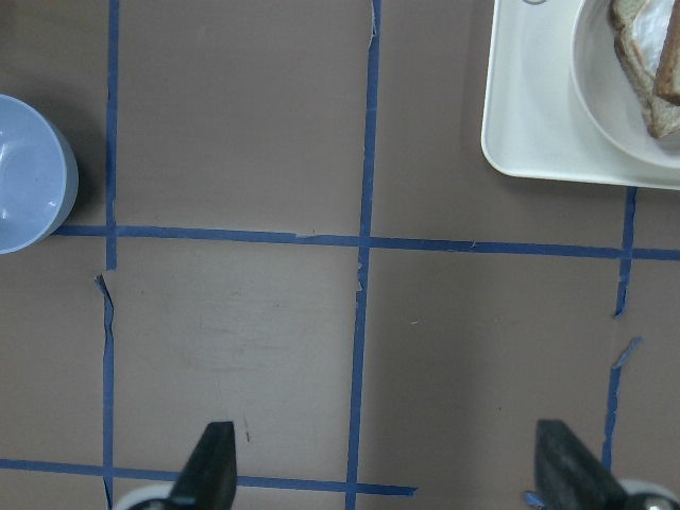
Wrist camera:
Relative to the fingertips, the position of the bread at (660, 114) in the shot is higher.
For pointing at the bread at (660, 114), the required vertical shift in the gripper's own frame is up.
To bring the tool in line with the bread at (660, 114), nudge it right.
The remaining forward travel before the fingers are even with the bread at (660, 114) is 28.3 centimetres.
